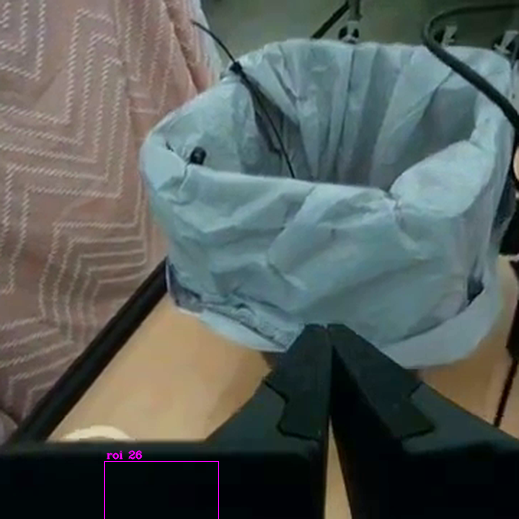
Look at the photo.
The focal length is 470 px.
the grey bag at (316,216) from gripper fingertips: 110 mm
